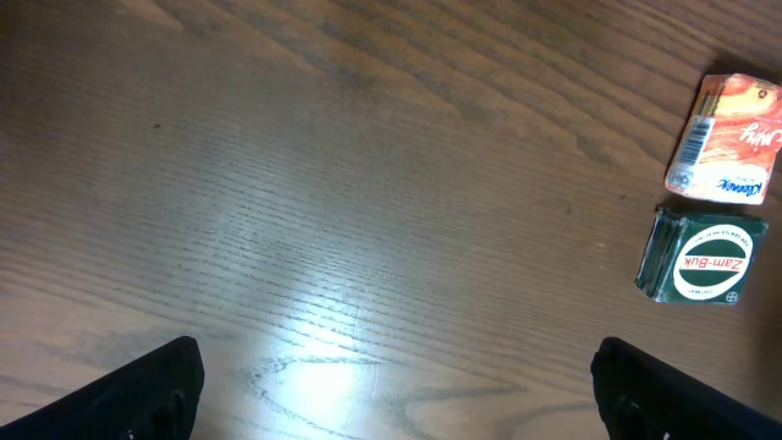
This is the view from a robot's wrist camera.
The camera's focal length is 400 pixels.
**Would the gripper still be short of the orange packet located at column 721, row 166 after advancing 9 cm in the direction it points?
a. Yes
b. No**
a. Yes

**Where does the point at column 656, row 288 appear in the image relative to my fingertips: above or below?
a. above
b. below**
a. above

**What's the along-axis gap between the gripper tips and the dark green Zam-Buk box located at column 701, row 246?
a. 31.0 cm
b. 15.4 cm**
b. 15.4 cm

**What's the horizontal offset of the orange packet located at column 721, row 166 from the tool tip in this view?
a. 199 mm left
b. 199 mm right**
b. 199 mm right

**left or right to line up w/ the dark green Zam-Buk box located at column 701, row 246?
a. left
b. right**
b. right

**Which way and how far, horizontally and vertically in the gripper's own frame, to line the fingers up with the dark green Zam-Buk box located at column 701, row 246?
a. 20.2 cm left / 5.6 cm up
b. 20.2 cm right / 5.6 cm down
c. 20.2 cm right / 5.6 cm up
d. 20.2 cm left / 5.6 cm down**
b. 20.2 cm right / 5.6 cm down

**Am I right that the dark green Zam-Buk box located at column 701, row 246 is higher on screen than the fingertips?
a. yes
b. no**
a. yes

